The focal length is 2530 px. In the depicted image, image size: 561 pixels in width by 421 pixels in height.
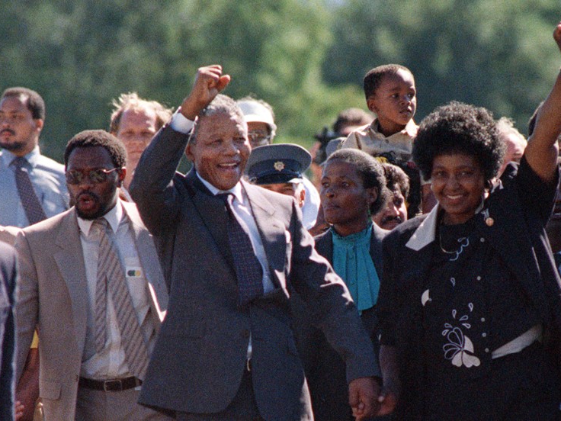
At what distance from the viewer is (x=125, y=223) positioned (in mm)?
14692

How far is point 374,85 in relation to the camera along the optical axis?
17.5 meters

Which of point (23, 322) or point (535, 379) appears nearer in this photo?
point (535, 379)

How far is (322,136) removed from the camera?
82.6 ft

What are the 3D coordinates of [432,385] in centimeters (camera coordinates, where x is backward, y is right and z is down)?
(-1207, 72, 83)

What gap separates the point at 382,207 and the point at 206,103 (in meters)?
4.07

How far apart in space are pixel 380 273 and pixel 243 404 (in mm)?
3087

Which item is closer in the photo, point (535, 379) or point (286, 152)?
point (535, 379)

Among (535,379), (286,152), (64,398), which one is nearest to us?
(535,379)

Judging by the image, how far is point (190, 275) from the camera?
41.1ft

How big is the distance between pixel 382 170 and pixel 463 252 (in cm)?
384

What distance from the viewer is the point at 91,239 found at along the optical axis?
1451 cm

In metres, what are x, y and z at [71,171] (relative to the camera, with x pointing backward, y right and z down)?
(-14.73, -1.22, -0.22)

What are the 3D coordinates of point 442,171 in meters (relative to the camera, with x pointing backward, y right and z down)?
(-12.31, 0.79, -0.19)

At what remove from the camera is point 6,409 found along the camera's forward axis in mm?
10929

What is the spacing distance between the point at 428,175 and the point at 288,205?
103 centimetres

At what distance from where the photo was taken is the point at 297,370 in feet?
41.3

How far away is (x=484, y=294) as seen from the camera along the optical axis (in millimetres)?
11773

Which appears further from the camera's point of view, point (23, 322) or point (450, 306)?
point (23, 322)

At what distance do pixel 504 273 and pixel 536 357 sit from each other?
416 mm

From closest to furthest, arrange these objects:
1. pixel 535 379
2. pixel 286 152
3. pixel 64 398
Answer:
1. pixel 535 379
2. pixel 64 398
3. pixel 286 152

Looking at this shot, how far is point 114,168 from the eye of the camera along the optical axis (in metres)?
14.8

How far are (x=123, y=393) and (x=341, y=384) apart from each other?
150cm
